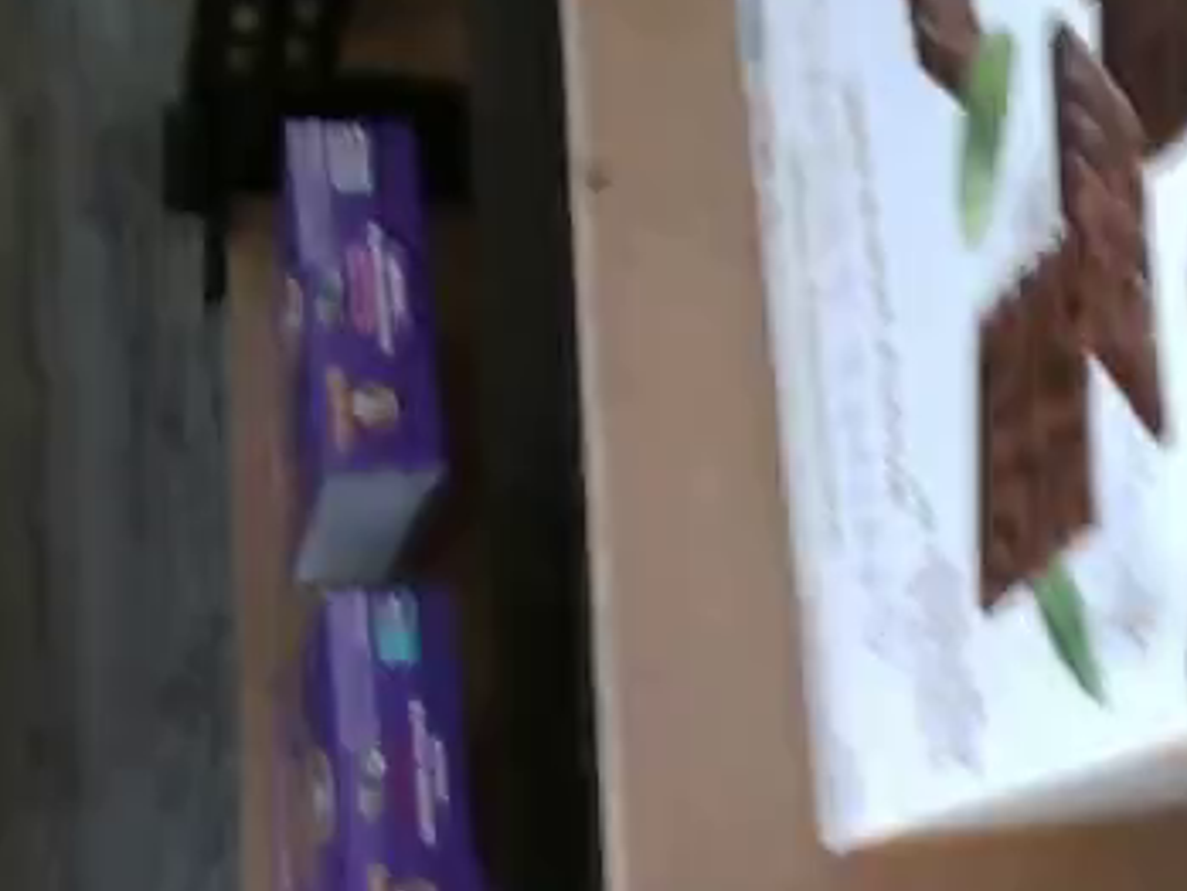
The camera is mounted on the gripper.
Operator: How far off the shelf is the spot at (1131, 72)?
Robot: ~4.7 in
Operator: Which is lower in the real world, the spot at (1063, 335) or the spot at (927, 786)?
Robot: The spot at (927, 786)
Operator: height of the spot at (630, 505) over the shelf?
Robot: ~0.0 in
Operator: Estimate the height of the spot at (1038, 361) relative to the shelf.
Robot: ~3.6 in
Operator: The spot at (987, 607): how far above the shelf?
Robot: ~2.8 in
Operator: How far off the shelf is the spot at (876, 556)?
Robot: ~1.5 in
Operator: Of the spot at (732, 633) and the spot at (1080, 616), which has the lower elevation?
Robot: The spot at (732, 633)
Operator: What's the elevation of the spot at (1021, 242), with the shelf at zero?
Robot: ~3.6 in
